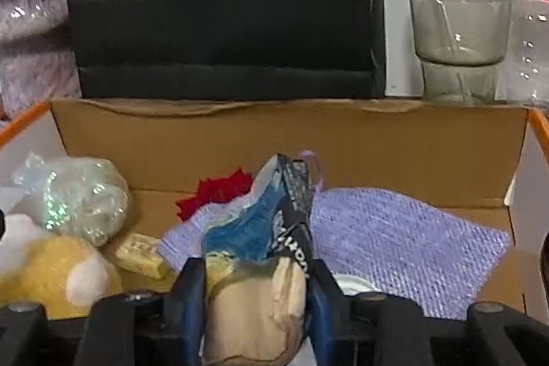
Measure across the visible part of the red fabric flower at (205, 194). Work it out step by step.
Actual span ~ 4.7 cm
Endpoints: (177, 208), (250, 175)
Span in pixels = sqrt((250 - 177)**2 + (208 - 175)**2) = 80 px
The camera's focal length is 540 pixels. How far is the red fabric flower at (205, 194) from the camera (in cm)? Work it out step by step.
Depth = focal length * actual span / span in pixels = 540 * 4.7 / 80 = 31.7 cm
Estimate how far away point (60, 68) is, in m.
0.499
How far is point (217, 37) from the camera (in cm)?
40.5
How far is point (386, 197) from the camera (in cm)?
23.4
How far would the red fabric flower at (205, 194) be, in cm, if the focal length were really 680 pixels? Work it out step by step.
Depth = focal length * actual span / span in pixels = 680 * 4.7 / 80 = 40.0 cm
